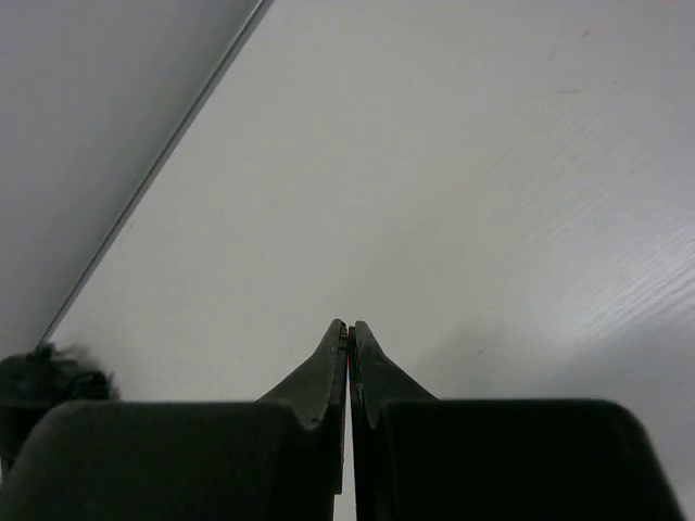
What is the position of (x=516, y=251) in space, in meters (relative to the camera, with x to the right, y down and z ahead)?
(0.084, -0.006, 0.218)

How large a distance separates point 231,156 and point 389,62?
0.526 ft

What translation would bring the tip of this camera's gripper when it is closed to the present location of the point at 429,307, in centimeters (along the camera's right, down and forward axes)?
(4.5, 0.2, 9.2)

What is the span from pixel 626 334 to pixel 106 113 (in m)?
0.49

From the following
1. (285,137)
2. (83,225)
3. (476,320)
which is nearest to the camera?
(476,320)

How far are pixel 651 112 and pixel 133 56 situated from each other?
0.43 metres

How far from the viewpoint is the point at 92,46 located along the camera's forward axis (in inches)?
15.35

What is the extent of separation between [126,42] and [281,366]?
0.34 metres

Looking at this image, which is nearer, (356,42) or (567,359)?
(567,359)

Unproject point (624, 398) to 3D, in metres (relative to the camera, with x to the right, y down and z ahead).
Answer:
(0.118, 0.059, 0.182)

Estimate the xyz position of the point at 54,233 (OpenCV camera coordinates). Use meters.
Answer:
(-0.363, -0.036, 0.515)

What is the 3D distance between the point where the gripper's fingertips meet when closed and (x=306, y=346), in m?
0.15

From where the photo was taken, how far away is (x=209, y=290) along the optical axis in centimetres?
36.1

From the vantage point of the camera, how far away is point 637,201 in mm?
191

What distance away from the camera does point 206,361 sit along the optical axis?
0.35m

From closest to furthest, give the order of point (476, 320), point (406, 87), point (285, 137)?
1. point (476, 320)
2. point (406, 87)
3. point (285, 137)

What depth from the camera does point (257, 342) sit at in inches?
12.47

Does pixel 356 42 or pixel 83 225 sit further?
pixel 83 225

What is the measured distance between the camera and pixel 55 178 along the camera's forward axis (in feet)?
1.53

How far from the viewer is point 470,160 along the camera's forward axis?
24.0 cm

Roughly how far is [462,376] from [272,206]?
19.0 cm

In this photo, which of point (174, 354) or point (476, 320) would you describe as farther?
point (174, 354)

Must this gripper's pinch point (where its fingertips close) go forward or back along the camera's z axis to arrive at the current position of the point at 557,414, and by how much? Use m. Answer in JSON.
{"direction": "back", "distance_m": 0.115}

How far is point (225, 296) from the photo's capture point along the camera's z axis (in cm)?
34.7

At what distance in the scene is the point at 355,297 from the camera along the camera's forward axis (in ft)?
0.89

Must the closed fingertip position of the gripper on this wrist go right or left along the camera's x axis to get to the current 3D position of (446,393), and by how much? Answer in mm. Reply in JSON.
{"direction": "right", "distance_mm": 52}

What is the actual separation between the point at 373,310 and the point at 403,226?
0.06 meters
